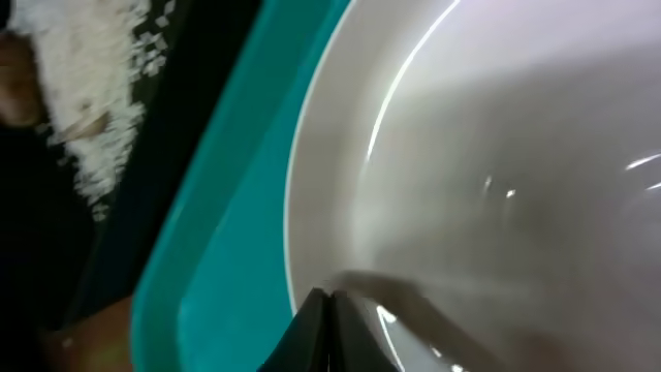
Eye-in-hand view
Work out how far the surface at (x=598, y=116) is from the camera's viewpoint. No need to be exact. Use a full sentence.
As far as I can tell, the surface at (x=598, y=116) is 8cm from the camera.

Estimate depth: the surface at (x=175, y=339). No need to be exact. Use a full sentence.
The surface at (x=175, y=339) has a depth from the camera of 17cm.

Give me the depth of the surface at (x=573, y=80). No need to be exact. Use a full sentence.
The estimated depth of the surface at (x=573, y=80) from the camera is 8cm.

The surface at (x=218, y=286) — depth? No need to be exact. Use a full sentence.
The camera depth at the surface at (x=218, y=286) is 15cm.

